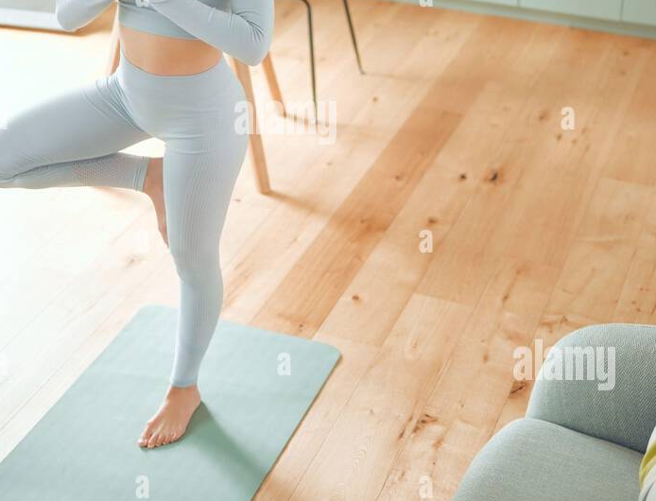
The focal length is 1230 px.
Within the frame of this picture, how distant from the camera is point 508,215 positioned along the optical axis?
393 cm

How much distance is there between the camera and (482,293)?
3.53 meters

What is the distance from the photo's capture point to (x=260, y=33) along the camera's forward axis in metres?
2.50

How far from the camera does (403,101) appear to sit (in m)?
4.65

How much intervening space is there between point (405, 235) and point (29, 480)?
148cm

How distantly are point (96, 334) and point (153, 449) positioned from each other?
1.66 ft

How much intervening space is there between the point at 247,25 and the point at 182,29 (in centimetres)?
14

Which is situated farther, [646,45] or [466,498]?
[646,45]

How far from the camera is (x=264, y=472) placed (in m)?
2.86

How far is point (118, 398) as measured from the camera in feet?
10.0

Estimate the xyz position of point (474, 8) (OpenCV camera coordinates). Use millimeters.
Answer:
(656, -1076, 5448)

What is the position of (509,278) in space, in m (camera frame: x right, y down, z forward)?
(0.52, 0.08, 3.61)

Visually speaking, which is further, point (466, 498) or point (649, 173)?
point (649, 173)

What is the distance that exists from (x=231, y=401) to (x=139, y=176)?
2.11 feet

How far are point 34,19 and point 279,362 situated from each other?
8.44 ft

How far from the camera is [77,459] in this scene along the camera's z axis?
286 cm

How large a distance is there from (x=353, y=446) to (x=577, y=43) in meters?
2.76

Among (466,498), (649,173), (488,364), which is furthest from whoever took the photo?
(649,173)

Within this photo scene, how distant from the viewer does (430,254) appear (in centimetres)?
372

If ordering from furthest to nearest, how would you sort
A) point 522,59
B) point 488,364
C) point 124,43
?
point 522,59 > point 488,364 > point 124,43

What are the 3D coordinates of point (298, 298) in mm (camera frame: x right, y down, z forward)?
(-85, 134, 3494)

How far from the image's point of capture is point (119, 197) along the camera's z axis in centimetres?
397

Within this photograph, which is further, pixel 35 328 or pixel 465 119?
pixel 465 119
